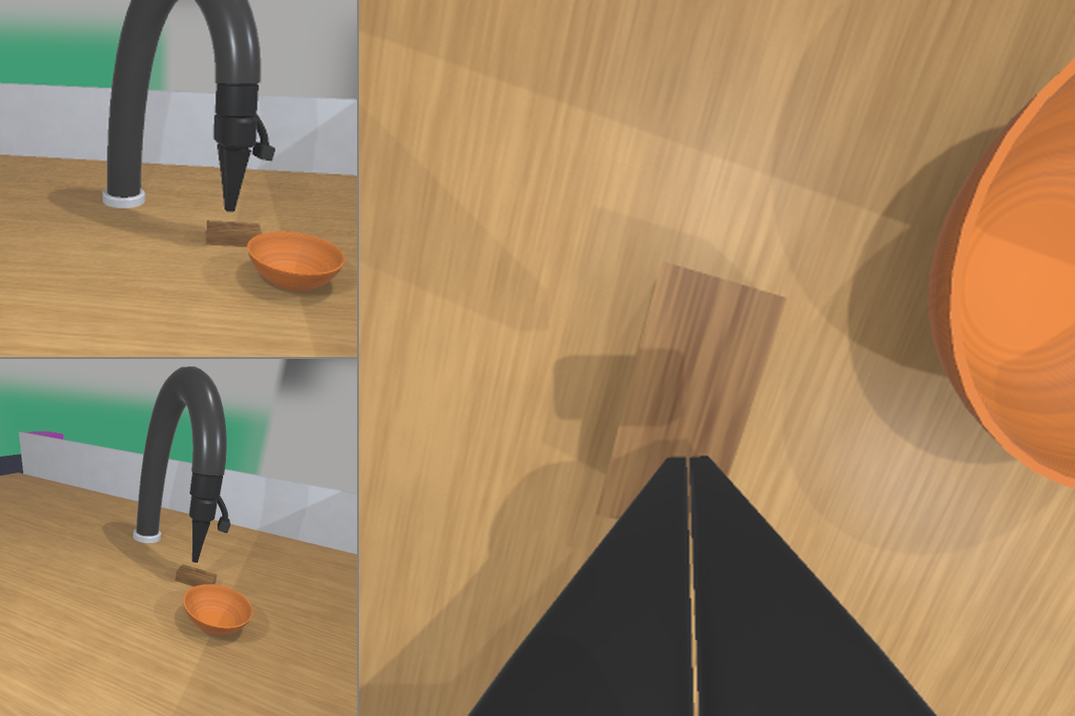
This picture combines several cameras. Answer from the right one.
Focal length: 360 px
Who is nearer to the camera, the block at 690,378 or the bowl at 1072,272?
The block
For this image, determine the depth of the spot at pixel 973,675.
~20.4 centimeters
Work out how far the bowl at 1072,272 is from the spot at pixel 955,10.
~11.0 centimeters
Find the depth of the spot at pixel 565,313.
~14.0 centimeters
How far apart, point to point, are the spot at pixel 973,675 and the block at 690,378?
~23.0 centimeters
Under 8 centimeters from the camera, the spot at pixel 955,10? (yes/no)
No
Tell me how much more distant the spot at pixel 963,616 is than the spot at pixel 952,129.
~4.8 centimeters
So how far away from us is the spot at pixel 1042,270 in this picture?
~16.0 centimeters
